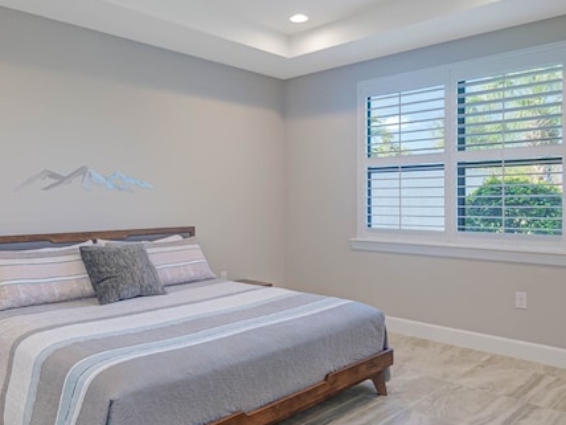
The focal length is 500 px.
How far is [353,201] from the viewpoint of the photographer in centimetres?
495

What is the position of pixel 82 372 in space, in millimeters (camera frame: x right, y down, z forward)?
(-814, 647, 2036)

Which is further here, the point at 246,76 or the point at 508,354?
the point at 246,76

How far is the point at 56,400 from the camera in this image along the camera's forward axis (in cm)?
206

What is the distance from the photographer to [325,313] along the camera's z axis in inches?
121

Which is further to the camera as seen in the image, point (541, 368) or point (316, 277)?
point (316, 277)

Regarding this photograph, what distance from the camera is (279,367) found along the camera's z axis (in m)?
2.54

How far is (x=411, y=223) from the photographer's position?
4573 millimetres

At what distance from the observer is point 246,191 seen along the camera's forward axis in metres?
5.13

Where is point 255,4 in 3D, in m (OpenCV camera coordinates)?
(-0.22, -1.66, 3.90)

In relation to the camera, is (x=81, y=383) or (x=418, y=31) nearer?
(x=81, y=383)

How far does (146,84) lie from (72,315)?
2213mm

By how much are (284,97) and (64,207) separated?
2737 mm

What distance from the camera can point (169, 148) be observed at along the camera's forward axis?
14.6ft

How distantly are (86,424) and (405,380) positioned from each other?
2261 mm

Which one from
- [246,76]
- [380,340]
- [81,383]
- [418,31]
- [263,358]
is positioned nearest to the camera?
[81,383]

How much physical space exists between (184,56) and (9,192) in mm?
1965

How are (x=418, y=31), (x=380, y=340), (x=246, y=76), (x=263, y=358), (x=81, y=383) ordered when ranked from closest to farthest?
(x=81, y=383)
(x=263, y=358)
(x=380, y=340)
(x=418, y=31)
(x=246, y=76)

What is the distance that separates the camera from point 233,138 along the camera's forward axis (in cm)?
498

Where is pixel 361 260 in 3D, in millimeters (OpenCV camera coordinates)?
(757, 455, 4916)

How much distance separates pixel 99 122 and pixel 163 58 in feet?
2.84

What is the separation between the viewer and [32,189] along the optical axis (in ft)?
11.7

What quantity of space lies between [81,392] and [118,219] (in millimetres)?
2280
